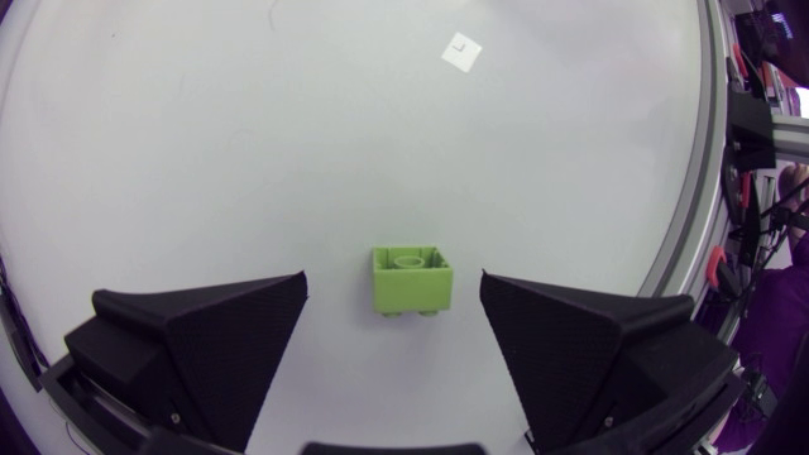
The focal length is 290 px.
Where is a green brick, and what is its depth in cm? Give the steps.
Location: (411, 278)
Opposite edges: (372, 280), (451, 280)
Span in the image = 451 - 372 = 79 px
Real span ≈ 3.1 cm
Distance = focal length · real span / span in the image = 290 · 3.1 / 79 = 11.4 cm
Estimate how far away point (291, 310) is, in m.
0.091
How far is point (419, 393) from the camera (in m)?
0.157
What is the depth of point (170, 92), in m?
0.117
